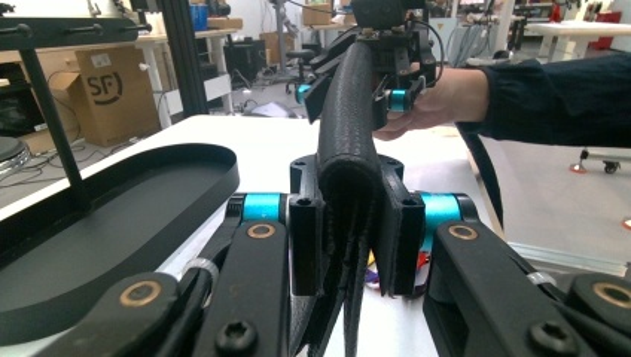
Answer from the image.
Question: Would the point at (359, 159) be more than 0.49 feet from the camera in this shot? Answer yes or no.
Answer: No.

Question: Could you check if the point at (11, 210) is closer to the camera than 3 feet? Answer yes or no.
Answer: Yes.

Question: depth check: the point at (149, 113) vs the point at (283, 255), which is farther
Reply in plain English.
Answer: Looks like the point at (149, 113).

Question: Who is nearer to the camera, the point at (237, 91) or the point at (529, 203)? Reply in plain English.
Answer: The point at (529, 203) is closer to the camera.

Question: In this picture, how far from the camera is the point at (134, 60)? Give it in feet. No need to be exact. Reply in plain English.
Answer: Its depth is about 7 feet.

